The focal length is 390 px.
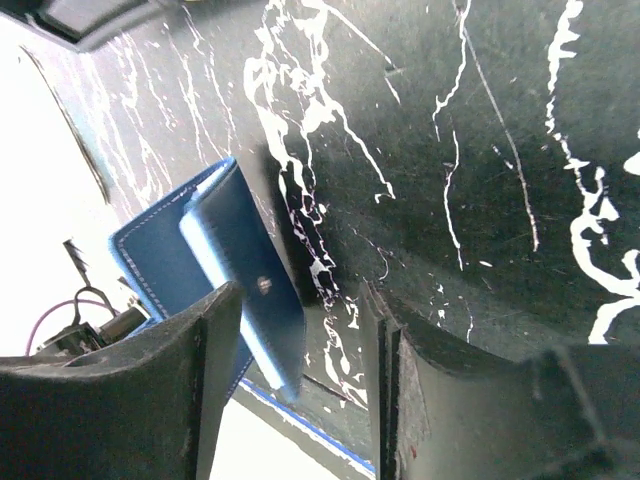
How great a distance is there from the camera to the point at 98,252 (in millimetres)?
561

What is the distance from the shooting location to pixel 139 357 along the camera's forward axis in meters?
0.075

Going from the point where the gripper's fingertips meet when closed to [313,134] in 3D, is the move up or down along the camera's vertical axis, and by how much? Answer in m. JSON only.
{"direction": "up", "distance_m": 0.064}

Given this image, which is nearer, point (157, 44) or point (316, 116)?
point (316, 116)

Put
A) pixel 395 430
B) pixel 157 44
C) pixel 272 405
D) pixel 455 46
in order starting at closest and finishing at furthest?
pixel 395 430 < pixel 455 46 < pixel 157 44 < pixel 272 405

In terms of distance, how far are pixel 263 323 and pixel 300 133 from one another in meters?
0.089

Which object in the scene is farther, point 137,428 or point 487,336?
point 487,336

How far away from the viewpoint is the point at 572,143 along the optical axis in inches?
4.25

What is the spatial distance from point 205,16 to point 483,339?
19.0cm

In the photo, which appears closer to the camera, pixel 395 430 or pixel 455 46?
pixel 395 430

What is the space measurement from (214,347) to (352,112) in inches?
3.91

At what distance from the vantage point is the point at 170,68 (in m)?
0.219

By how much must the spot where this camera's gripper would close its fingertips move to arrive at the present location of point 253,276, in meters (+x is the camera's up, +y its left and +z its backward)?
(0.001, 0.024, -0.037)

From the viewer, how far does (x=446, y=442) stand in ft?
0.211

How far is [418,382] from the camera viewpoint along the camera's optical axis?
0.075 meters

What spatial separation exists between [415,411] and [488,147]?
0.282 ft

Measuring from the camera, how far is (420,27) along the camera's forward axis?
120 mm

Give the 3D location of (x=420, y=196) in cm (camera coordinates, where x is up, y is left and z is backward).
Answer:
(1.8, -3.8, -15.0)

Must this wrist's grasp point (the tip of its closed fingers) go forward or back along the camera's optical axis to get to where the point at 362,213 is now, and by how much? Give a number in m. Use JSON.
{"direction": "forward", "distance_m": 0.025}

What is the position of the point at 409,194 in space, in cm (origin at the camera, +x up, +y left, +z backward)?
(1.9, -3.4, -15.3)

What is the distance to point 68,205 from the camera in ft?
1.798

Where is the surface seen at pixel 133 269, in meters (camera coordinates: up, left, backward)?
(-0.010, 0.076, -0.158)

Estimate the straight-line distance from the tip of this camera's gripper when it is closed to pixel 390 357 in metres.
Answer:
0.058

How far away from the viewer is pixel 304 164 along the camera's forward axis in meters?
0.184

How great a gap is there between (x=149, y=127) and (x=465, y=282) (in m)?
0.230

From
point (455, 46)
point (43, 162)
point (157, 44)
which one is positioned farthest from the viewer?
point (43, 162)

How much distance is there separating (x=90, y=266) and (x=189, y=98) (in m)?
0.541
